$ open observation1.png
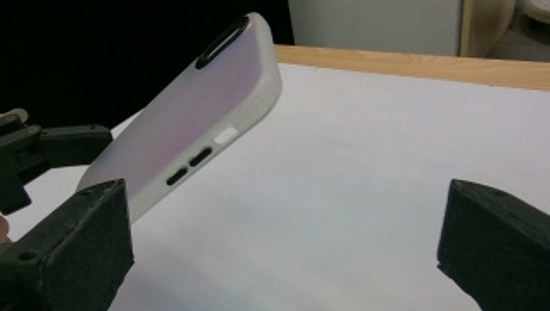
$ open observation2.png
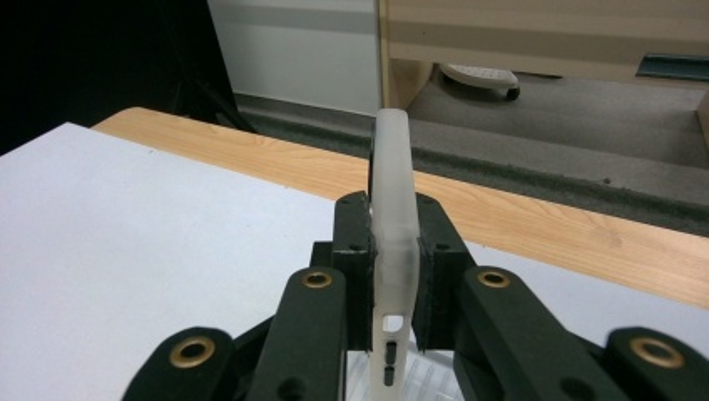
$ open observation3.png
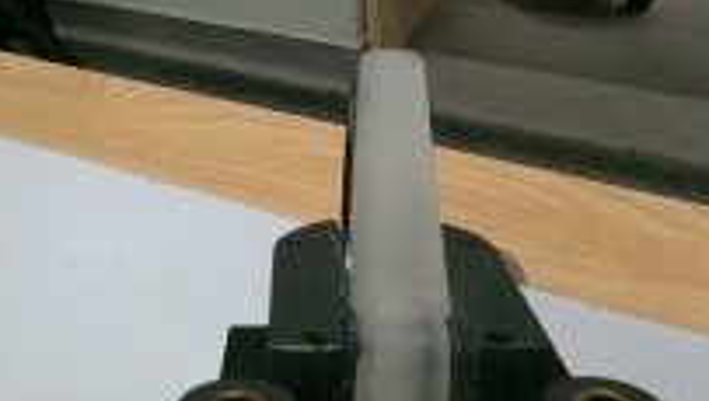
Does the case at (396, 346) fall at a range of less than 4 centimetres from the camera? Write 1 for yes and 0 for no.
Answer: 0
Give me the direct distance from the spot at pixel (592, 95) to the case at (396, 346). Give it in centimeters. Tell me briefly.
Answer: approx 149.3 centimetres
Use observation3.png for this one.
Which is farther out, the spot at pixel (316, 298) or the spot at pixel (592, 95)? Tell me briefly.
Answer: The spot at pixel (592, 95) is farther.
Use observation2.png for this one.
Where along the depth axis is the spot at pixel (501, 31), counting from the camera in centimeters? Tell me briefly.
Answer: That's 112.2 centimetres.
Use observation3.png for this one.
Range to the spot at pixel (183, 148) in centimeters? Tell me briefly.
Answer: I'd say 40.7 centimetres.
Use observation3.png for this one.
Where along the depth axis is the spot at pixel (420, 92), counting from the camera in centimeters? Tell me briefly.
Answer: I'd say 15.3 centimetres.
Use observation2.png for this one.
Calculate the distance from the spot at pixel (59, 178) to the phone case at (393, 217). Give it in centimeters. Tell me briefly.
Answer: About 49.9 centimetres.
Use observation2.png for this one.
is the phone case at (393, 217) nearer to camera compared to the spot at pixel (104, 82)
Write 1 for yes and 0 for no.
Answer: 1
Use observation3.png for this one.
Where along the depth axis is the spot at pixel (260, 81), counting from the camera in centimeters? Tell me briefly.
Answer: Estimated at 159.3 centimetres.
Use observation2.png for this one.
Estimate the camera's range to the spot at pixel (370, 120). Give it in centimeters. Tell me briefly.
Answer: Somewhere near 157.3 centimetres.
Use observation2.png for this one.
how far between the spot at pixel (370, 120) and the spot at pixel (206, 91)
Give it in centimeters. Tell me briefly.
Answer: It's about 68.6 centimetres.
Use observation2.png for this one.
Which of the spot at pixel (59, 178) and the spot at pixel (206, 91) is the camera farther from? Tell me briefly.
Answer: I'd go with the spot at pixel (206, 91).
